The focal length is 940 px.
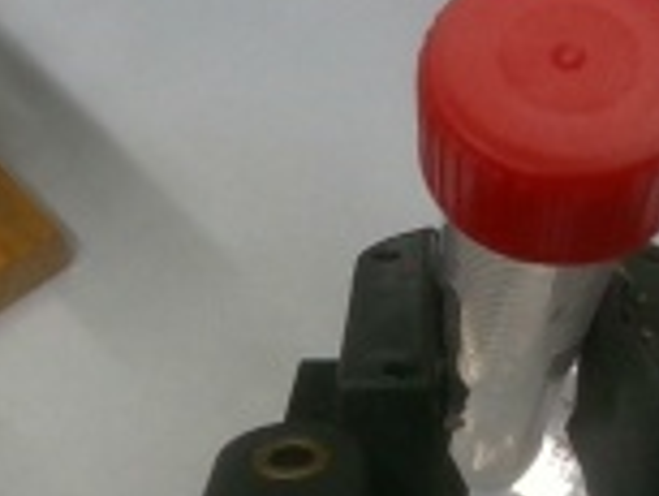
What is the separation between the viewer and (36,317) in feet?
0.773

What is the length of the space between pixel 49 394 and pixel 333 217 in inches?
3.28

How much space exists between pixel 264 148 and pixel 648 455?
0.659ft

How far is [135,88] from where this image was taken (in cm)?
27.8

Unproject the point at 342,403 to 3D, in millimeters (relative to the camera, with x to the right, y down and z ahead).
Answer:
(1, 13, 76)

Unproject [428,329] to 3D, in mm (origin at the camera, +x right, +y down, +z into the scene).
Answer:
(9, 7, 84)

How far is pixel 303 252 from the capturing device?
9.67 inches

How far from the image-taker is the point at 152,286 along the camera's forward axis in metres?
0.240

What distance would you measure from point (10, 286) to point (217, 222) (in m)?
0.053

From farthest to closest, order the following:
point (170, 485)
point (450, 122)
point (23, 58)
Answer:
point (23, 58) > point (170, 485) > point (450, 122)

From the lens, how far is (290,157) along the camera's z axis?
0.264 m

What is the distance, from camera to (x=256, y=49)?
0.944ft

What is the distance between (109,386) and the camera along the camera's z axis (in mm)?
225

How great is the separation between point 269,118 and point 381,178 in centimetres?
3.8

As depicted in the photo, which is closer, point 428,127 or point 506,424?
point 428,127

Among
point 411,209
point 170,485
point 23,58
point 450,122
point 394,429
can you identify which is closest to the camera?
point 450,122

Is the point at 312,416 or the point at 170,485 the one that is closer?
the point at 312,416

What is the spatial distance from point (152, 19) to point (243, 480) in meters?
0.247

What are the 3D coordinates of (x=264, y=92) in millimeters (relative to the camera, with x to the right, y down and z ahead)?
(-18, -45, 278)

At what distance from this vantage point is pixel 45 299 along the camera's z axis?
0.238m

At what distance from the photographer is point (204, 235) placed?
0.818 feet

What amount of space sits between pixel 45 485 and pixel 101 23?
0.478 feet

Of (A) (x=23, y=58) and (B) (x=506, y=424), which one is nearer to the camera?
(B) (x=506, y=424)
